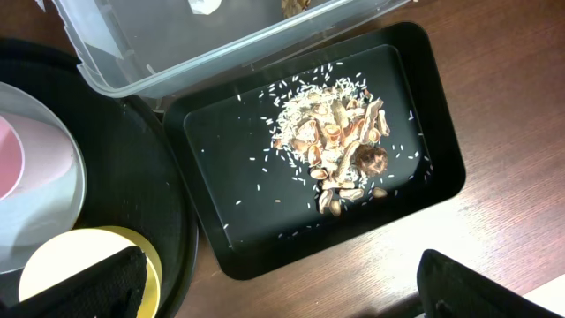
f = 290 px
Q1. What is the distance that the fingertips are from the yellow bowl at (77,248)? (in cm)
A1. About 24.8 centimetres

Q2. How far ahead of your fingertips is the black rectangular tray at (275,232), counting only the way the gripper faces? (in cm)
A2. About 18.5 centimetres

